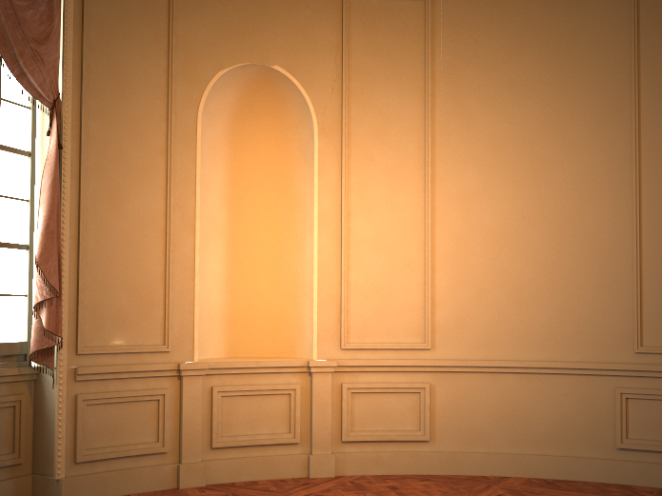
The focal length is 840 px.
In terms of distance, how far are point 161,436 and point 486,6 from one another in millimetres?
4130

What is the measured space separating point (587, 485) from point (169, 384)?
10.3ft

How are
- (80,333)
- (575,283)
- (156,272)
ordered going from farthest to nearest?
(575,283) > (156,272) > (80,333)

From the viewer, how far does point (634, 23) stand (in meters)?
6.37

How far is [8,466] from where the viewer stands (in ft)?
17.8

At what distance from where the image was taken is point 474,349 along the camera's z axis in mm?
6561

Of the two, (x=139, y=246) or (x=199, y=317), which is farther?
(x=199, y=317)

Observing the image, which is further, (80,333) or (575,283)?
(575,283)

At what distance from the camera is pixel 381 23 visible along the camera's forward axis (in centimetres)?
675

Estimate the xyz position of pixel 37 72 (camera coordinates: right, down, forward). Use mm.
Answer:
(-1869, -1115, 5415)

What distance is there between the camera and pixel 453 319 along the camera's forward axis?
6.59 metres

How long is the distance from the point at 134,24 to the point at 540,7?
3103 millimetres

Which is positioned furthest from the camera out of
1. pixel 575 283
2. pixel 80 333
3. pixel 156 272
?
pixel 575 283

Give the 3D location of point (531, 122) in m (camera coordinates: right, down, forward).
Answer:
(1.56, -0.98, 6.61)

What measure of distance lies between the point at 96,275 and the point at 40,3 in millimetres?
1791

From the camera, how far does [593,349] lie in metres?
6.34

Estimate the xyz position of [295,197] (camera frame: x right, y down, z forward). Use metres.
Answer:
(-0.28, -0.40, 6.77)

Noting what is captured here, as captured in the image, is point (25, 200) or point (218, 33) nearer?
point (25, 200)

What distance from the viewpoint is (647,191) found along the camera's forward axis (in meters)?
6.26

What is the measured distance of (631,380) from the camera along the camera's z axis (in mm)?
6214

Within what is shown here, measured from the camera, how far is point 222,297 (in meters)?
6.69

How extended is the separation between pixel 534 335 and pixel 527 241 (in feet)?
2.40

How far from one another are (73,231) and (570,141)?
3.72 metres
